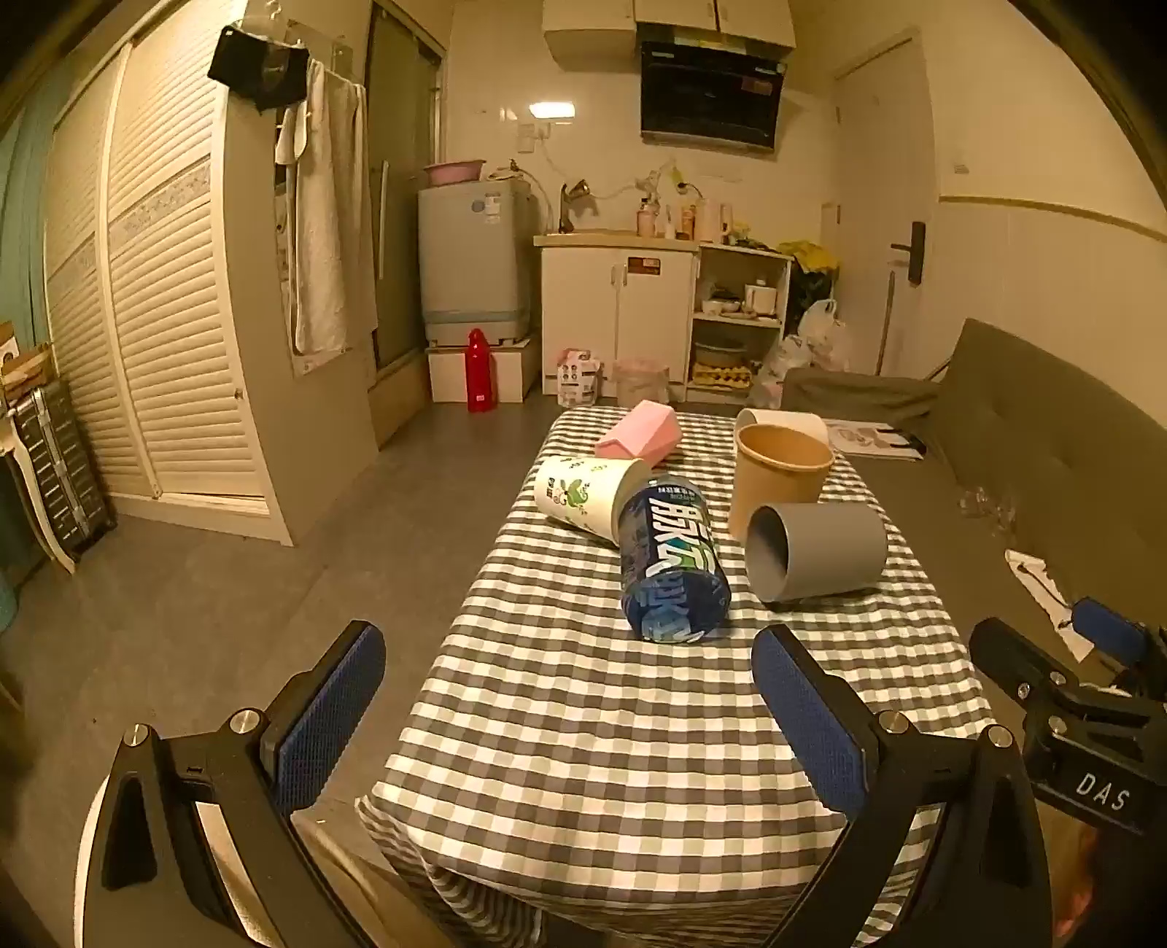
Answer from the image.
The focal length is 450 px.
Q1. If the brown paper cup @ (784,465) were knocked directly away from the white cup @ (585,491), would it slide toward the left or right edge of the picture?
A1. right

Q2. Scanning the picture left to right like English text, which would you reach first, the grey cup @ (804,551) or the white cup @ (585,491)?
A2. the white cup

